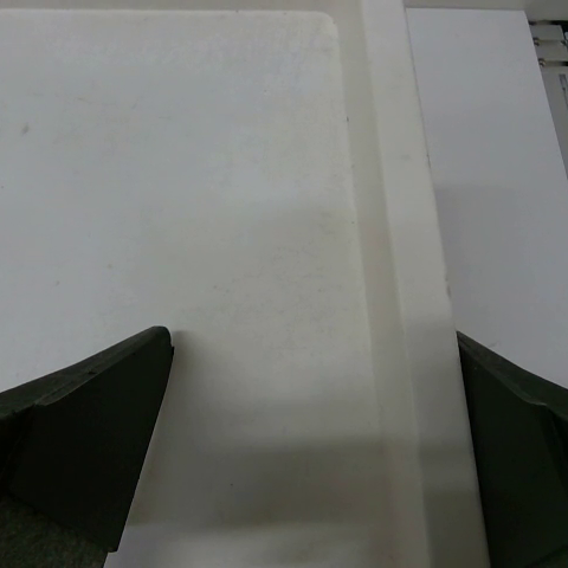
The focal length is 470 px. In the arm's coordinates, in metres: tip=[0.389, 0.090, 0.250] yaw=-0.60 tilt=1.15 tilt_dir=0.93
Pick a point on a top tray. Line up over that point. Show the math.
Top tray: at (144, 178)
Spot straight below the gripper: (301, 342)
Error right in the picture: about -0.057 m
Error up in the picture: about 0.059 m
Picture right, in the arm's axes = (cos(yaw), sin(yaw)) = (cos(-0.60), sin(-0.60)) = (0.825, -0.565)
Picture up, in the arm's axes = (-sin(yaw), cos(yaw)) = (0.565, 0.825)
Move = error right * picture right + error up * picture up = -0.057 * (0.825, -0.565) + 0.059 * (0.565, 0.825) = (-0.014, 0.081) m
Goal = tip + move = (0.389, 0.090) + (-0.014, 0.081) = (0.375, 0.171) m
Distance to move = sqrt((-0.014)^2 + 0.081^2) = 0.082 m
Lined up already (within 0.02 m)? 0.082 >= 0.02, so no
